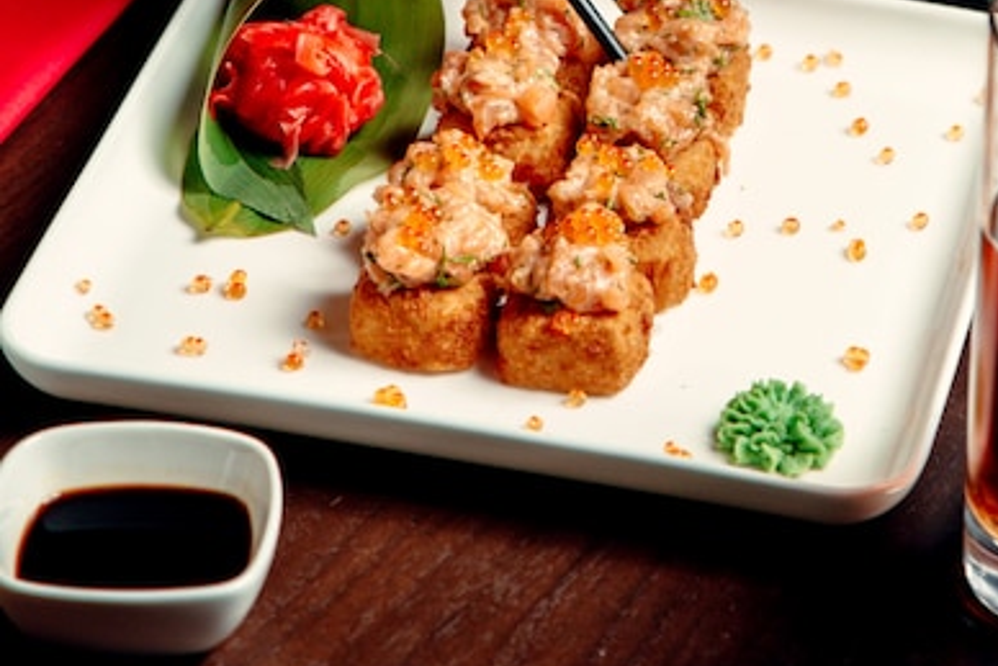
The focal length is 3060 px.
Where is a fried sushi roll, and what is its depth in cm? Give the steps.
Pixel: (435, 255)
Edges: (399, 369), (474, 140)
Size in the image = √((474 - 399)² + (369 - 140)²) = 241 px
True size ≈ 5.6 cm
Distance = focal length · true size / size in the image = 3060 · 5.6 / 241 = 71.1 cm
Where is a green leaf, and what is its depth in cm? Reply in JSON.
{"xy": [399, 63], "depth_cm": 81.4}
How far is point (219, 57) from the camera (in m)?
0.80
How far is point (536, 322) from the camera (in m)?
0.70
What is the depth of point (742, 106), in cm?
79.9
